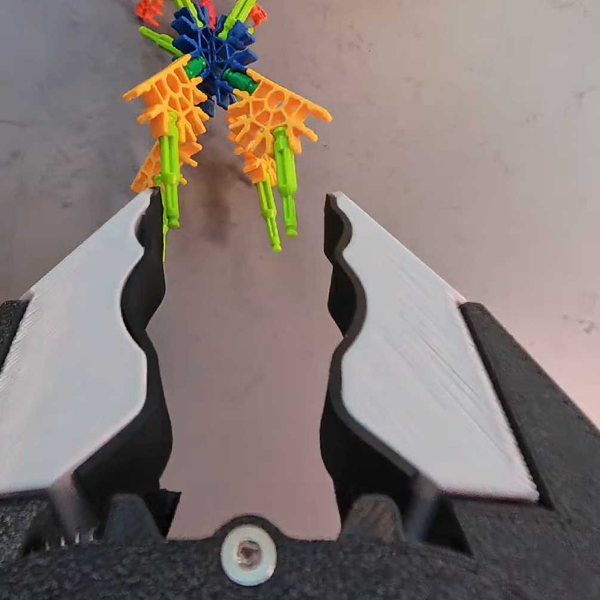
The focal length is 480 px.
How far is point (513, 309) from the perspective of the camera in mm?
233

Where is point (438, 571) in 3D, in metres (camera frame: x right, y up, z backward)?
(0.014, -0.028, -0.056)

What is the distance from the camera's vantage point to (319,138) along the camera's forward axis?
21.6 cm

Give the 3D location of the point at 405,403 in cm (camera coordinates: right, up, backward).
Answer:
(1.5, -1.5, -7.8)

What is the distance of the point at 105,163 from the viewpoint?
0.599ft

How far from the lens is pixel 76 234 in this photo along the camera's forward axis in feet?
0.575

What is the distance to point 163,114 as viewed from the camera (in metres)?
0.135

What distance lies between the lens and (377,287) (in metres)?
0.100

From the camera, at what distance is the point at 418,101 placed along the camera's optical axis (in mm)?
238

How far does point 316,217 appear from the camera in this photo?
20.9 centimetres

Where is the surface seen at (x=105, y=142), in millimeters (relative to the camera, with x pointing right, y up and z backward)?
(-81, 67, -184)

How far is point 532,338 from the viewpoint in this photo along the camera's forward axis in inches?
9.19
